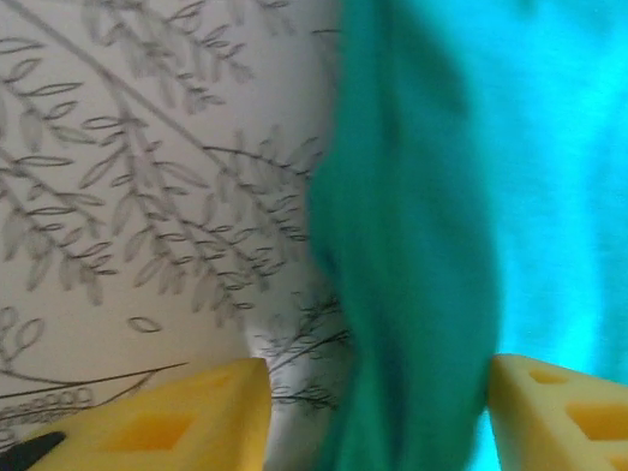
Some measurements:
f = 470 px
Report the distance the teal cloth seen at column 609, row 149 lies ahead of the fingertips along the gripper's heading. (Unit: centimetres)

5.7 cm

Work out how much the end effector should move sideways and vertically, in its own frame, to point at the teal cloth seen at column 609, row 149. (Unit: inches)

right: 2.6 in / up: 1.1 in

